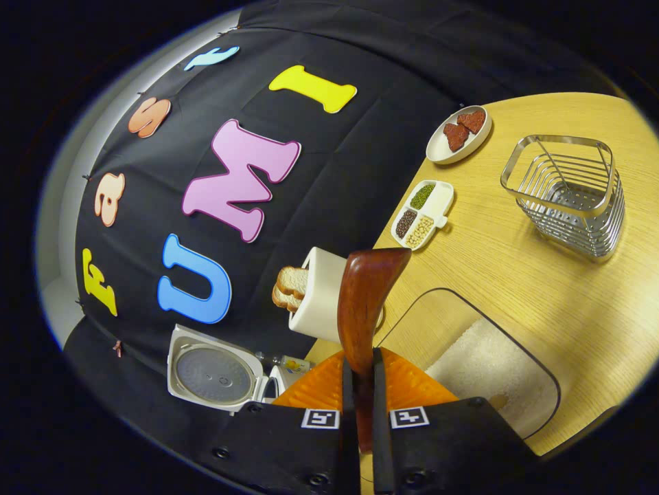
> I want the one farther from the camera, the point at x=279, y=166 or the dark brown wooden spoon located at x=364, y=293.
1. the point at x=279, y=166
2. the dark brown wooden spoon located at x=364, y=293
1. the point at x=279, y=166
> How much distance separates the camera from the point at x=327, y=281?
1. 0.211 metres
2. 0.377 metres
2. 0.377 metres
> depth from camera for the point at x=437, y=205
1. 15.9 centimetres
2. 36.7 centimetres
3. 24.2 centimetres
2. 36.7 centimetres
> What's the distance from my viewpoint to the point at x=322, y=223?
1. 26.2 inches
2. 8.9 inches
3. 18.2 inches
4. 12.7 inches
1. 26.2 inches
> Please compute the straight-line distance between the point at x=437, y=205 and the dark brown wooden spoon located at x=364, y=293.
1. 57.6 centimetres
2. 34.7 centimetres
2. 34.7 centimetres
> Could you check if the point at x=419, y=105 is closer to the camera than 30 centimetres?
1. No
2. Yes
1. No
